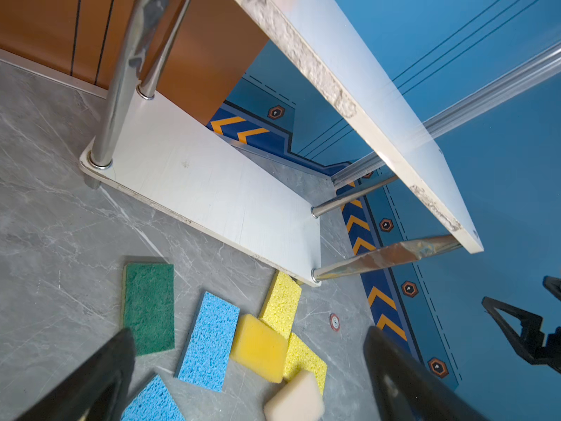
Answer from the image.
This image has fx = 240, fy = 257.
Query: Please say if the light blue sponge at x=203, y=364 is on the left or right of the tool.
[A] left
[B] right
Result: [A] left
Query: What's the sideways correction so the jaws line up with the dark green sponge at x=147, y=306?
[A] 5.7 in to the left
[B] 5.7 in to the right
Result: [A] 5.7 in to the left
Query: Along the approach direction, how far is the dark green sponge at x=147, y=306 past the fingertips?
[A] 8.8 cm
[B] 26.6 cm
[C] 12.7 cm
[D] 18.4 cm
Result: [D] 18.4 cm
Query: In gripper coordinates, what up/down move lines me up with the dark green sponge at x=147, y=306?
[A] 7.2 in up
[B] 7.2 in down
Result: [B] 7.2 in down
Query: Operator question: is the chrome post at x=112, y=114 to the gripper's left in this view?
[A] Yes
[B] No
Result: [A] Yes
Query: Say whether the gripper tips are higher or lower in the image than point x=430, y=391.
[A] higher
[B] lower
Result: [A] higher
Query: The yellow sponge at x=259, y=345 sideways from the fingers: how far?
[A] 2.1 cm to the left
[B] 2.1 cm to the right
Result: [B] 2.1 cm to the right
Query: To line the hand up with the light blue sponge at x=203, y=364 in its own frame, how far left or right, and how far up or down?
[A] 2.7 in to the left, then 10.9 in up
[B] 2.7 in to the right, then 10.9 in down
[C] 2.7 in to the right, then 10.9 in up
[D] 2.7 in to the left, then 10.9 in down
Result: [D] 2.7 in to the left, then 10.9 in down
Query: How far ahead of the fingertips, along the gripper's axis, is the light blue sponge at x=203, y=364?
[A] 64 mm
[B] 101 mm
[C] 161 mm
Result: [C] 161 mm
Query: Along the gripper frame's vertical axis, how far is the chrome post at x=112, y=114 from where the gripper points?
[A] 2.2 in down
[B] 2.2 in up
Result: [B] 2.2 in up
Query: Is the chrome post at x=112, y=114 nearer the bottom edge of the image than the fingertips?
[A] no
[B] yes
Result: [A] no
